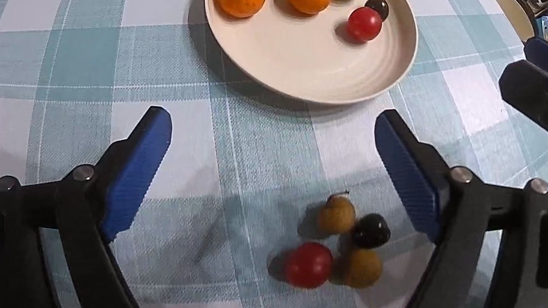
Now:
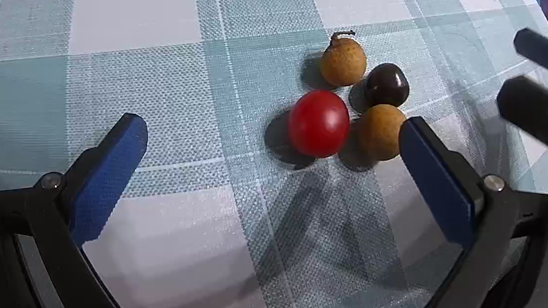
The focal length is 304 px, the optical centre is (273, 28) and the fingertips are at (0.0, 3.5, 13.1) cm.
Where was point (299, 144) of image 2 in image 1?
[293, 280]
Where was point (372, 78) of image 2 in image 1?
[359, 226]
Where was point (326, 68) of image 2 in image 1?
[321, 222]
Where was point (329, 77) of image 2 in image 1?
[322, 229]
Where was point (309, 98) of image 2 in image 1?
[303, 249]
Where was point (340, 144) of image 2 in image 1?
[326, 279]
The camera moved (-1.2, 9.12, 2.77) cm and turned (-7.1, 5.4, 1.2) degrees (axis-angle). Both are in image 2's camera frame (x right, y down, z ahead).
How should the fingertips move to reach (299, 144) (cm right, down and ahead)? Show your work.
Same point in image 1: (293, 280)
Lens distortion: too large to triangulate
Estimated depth ≈ 14.2 cm
Right of the camera ≈ 1.3 cm
Down from the camera ≈ 5.7 cm
Offset = (right, down, depth) - fingertips = (1.3, 5.7, 14.2) - (0.0, 3.5, 13.1) = (1.3, 2.2, 1.1) cm
Is that point where the fingertips would close? no
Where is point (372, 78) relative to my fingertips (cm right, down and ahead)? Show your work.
Same point in image 1: (359, 226)
Lens distortion: too large to triangulate
Estimated depth ≈ 17.7 cm
Right of the camera ≈ 6.0 cm
Down from the camera ≈ 3.0 cm
Offset = (right, down, depth) - fingertips = (6.0, 3.0, 17.7) - (0.0, 3.5, 13.1) = (6.0, -0.5, 4.6) cm
Is that point where the fingertips would close? no
